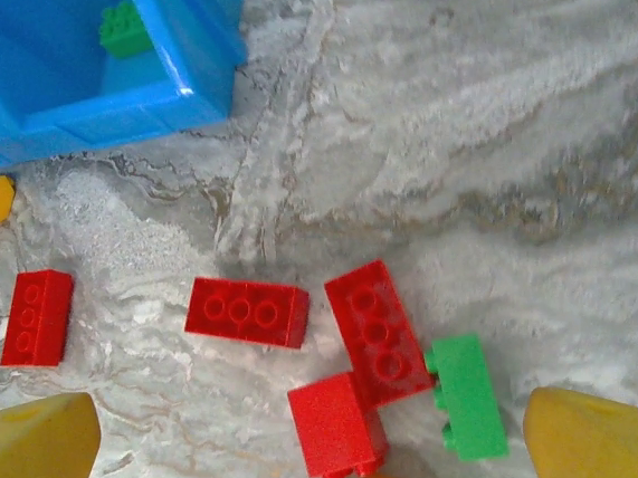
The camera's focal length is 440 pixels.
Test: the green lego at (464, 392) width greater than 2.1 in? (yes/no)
no
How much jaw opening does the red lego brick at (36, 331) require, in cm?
It's about 3.9 cm across.
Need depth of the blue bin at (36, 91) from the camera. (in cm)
It's 30.4 cm away.
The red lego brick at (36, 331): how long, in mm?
Roughly 62 mm at its longest.
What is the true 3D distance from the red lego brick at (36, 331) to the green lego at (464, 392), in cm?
I'd say 26.9 cm.
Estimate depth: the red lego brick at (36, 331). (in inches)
It's about 11.3 in away.
